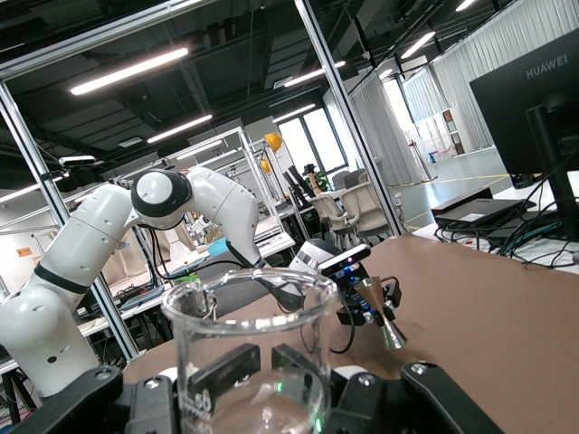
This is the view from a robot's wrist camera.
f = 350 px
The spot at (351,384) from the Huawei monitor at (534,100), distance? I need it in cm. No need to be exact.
102

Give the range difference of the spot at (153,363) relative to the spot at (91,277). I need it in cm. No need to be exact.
49

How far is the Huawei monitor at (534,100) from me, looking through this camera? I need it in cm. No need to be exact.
87

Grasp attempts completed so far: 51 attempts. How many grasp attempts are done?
So far, 51 attempts are done.

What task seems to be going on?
A robot gripper seems to be holding or handling a clear beaker.

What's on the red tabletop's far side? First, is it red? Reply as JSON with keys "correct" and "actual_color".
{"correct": false, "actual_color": "brown"}

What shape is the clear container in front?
It is cylindrical, with an open round top.

